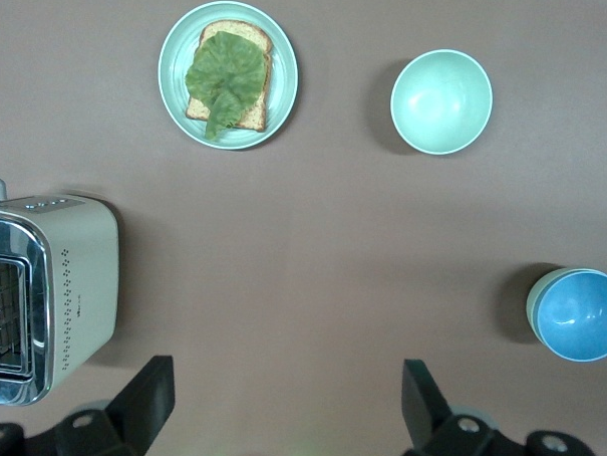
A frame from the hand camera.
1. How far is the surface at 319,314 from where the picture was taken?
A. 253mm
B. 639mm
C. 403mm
B. 639mm
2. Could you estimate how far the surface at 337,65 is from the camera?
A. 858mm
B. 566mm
B. 566mm
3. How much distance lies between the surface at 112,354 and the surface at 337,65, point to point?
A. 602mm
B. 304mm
A. 602mm
